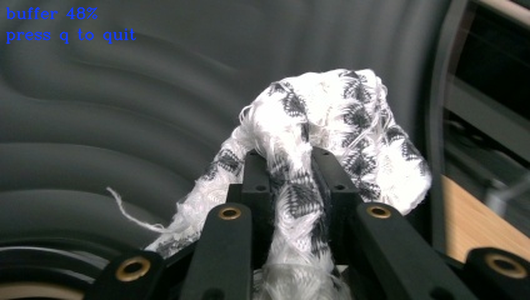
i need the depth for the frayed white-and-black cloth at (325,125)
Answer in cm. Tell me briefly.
10.8 centimetres or so.
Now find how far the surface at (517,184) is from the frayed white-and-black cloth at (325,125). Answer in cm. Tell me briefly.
Best guess: 169.8 centimetres.
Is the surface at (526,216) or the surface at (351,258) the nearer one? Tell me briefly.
The surface at (351,258), it seems.
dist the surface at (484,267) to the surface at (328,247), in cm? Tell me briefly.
Just about 3.4 centimetres.
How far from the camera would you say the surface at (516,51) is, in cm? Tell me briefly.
Around 122.3 centimetres.
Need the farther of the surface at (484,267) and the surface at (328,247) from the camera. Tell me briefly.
I think the surface at (328,247).
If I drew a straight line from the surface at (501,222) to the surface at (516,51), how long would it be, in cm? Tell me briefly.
Around 133.1 centimetres, point to point.
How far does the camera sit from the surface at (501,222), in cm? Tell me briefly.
Maybe 34.0 centimetres.
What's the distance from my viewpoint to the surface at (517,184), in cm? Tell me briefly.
Roughly 130.0 centimetres.
